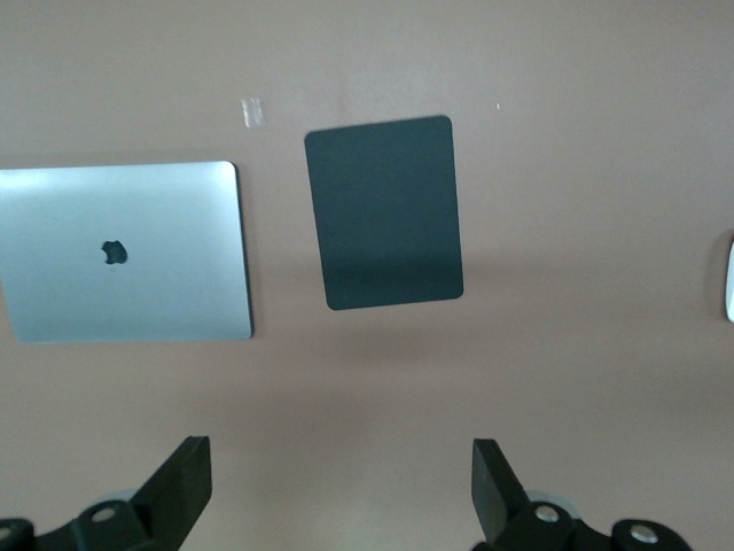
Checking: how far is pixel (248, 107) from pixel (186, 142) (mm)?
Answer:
Around 82 millimetres.
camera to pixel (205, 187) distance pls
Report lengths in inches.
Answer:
Around 19.8 inches.
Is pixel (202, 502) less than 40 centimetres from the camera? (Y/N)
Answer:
Y.
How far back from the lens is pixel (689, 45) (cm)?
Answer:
Around 45.6 centimetres.
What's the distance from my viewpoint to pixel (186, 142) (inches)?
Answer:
Around 19.7 inches.
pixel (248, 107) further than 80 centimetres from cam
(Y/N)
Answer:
N.
